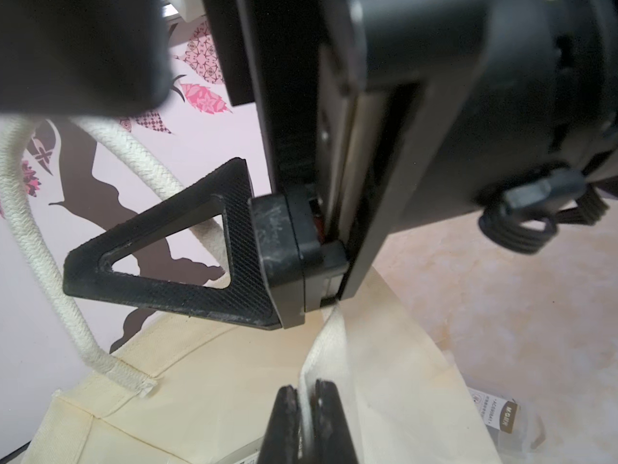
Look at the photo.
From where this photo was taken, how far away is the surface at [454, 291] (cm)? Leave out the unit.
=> 40.2
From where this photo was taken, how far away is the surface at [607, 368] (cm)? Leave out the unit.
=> 27.6
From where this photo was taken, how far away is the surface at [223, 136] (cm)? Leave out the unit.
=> 52.1
